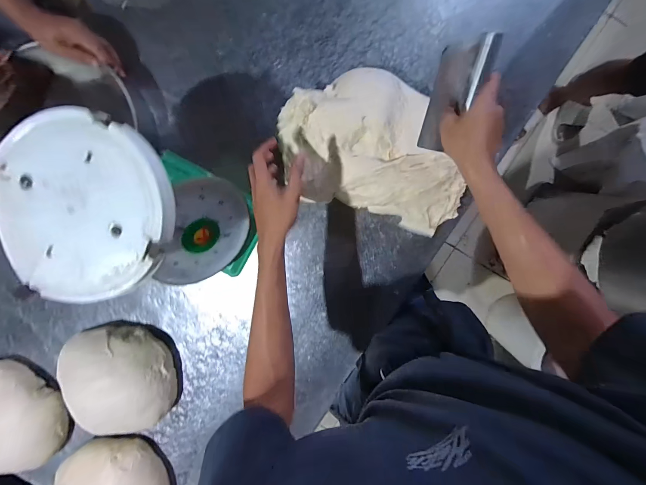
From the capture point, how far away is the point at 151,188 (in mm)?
344

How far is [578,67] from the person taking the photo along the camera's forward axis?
1294 mm

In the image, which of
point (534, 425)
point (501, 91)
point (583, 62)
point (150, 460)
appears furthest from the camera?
point (583, 62)

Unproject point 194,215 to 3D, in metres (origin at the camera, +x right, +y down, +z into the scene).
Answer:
(-0.215, -0.046, 0.483)

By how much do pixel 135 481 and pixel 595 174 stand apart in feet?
5.863

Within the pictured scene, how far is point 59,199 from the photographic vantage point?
0.355 meters

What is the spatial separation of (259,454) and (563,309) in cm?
36.7

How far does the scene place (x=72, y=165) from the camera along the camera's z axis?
0.349 meters

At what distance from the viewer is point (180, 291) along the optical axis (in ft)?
2.110

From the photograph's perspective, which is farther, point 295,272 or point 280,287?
point 295,272

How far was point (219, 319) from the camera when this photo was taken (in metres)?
0.640

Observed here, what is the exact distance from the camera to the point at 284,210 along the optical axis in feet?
1.332

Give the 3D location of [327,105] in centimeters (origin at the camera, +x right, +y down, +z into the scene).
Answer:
(0.8, -24.1, 50.7)

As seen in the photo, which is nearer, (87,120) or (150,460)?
(87,120)

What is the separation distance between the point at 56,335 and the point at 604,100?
81.80 inches

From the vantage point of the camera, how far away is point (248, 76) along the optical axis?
582mm

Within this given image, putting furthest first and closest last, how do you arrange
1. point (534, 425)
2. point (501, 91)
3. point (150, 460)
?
point (150, 460) → point (501, 91) → point (534, 425)

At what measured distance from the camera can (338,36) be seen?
563 millimetres

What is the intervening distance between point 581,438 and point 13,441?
1.043 m

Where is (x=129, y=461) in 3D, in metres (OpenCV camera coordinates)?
(-0.431, 0.486, 0.640)

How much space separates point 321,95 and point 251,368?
1.513 feet

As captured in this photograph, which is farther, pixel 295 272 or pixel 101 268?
pixel 295 272

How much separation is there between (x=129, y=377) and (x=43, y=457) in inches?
13.31
